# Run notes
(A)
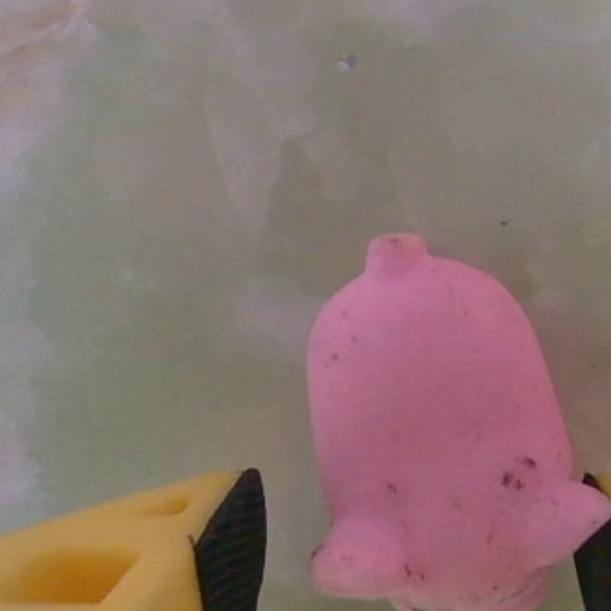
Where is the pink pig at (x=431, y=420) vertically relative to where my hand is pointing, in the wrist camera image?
up 1.6 centimetres
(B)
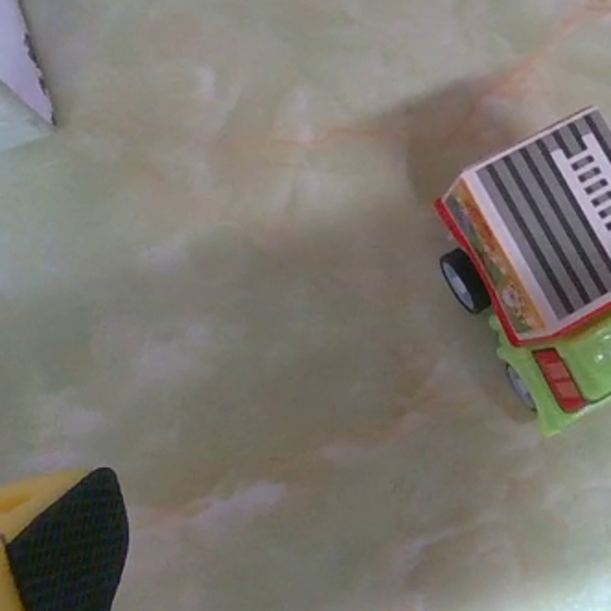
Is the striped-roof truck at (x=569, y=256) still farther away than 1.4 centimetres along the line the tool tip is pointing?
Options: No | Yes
Yes
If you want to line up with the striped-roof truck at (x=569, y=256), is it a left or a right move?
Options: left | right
right
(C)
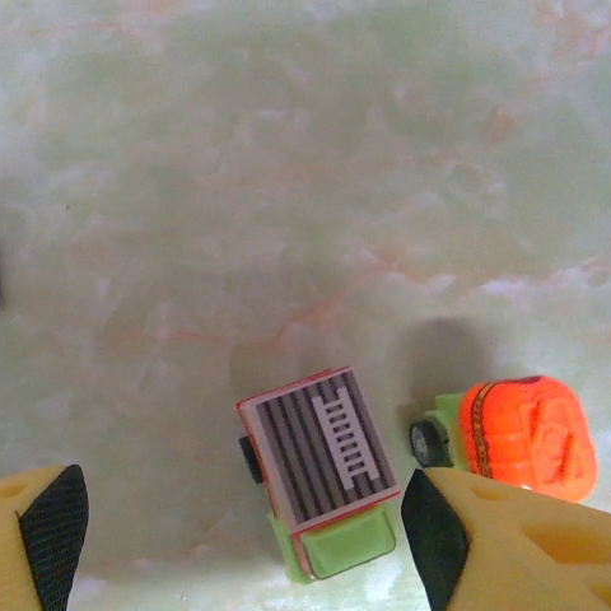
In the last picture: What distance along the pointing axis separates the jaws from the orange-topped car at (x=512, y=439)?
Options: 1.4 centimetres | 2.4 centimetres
1.4 centimetres
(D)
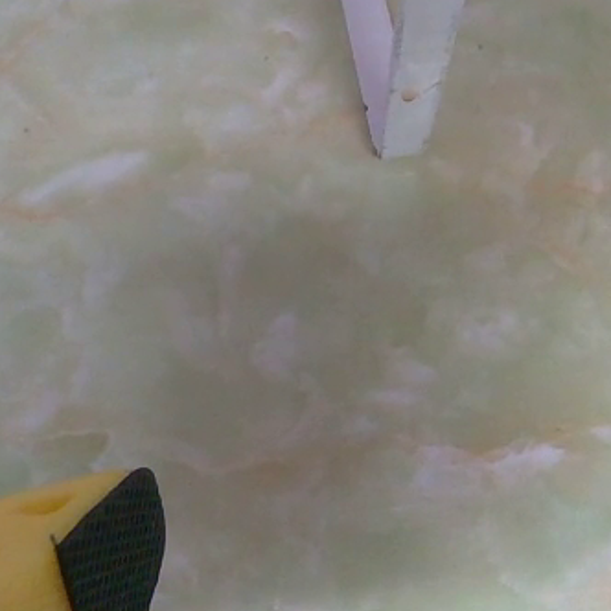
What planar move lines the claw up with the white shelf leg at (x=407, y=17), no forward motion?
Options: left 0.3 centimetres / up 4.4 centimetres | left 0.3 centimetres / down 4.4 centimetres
left 0.3 centimetres / up 4.4 centimetres
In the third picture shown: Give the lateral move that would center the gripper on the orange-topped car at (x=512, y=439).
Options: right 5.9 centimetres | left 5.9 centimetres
right 5.9 centimetres
